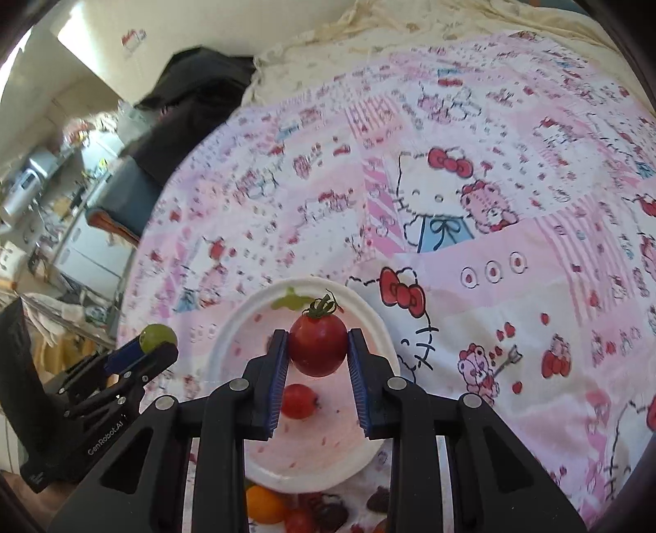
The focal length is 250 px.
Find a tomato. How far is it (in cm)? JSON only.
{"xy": [299, 398], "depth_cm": 18.8}
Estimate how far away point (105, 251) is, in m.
1.871
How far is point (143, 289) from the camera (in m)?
0.366
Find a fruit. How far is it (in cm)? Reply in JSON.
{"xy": [317, 343], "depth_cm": 11.4}
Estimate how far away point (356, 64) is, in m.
0.518
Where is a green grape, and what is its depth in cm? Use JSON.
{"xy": [156, 333], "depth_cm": 16.7}
